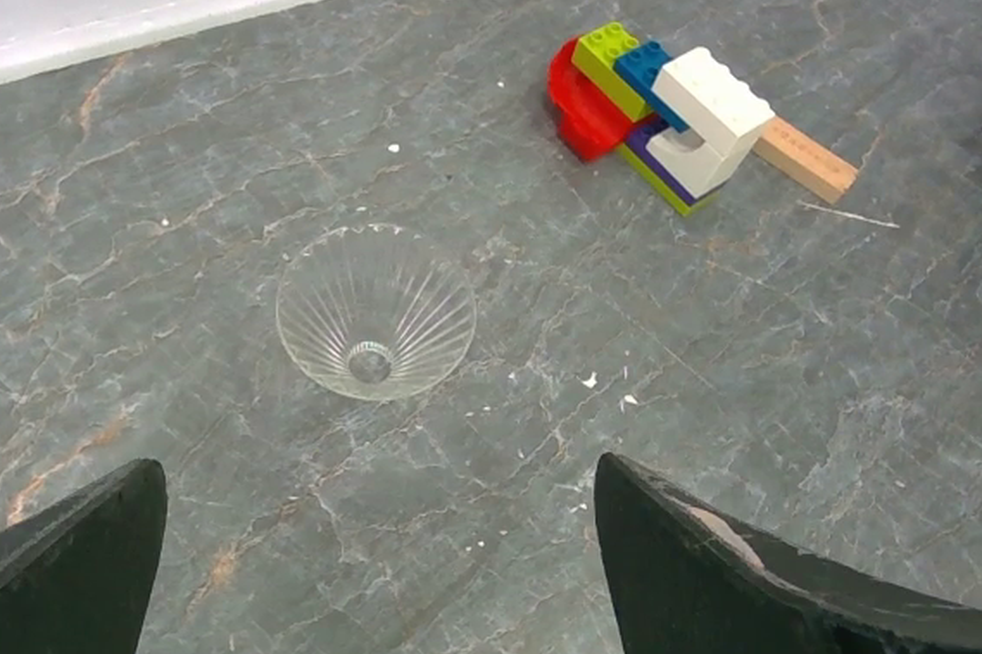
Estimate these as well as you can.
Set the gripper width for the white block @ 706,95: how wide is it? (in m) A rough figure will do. 0.04
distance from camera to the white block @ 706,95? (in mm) 431
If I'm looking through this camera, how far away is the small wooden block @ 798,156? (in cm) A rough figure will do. 50
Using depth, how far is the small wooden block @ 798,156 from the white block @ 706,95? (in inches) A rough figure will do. 5
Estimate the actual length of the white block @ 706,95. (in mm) 68
